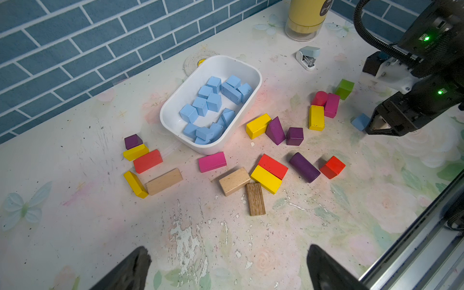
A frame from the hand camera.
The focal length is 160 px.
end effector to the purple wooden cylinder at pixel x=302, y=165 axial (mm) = 224
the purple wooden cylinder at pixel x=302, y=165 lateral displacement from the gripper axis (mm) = right by 154
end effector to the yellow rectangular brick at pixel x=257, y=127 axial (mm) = 298
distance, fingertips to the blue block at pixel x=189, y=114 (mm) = 345
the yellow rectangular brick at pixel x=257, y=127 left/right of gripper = right
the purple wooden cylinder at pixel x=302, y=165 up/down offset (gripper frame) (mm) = down by 80
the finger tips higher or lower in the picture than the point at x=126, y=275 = higher
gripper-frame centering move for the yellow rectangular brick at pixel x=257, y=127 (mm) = right by 70, down by 28
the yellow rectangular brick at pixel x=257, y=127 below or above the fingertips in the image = above
